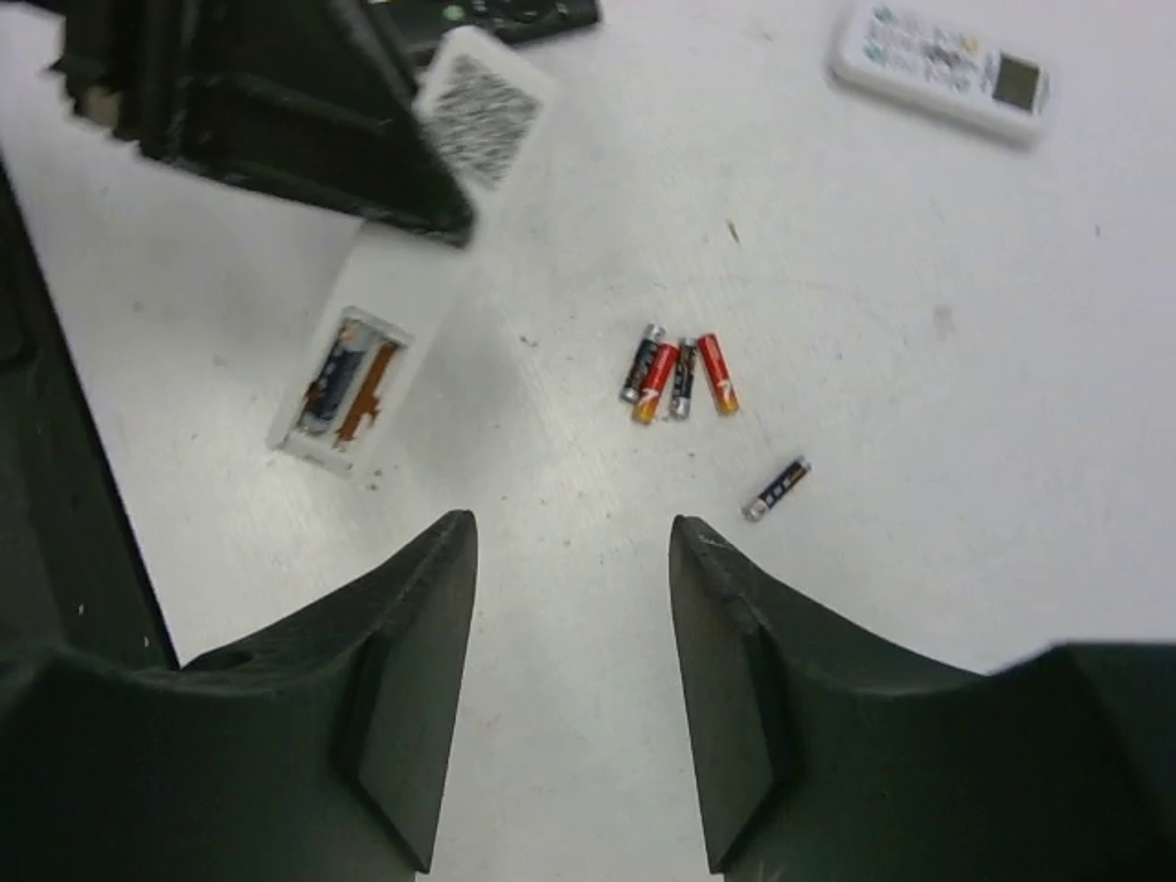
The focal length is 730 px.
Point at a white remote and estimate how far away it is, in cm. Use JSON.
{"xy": [961, 74], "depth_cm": 40.6}
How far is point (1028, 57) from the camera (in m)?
0.415
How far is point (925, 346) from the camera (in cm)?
40.2
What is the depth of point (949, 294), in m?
0.407
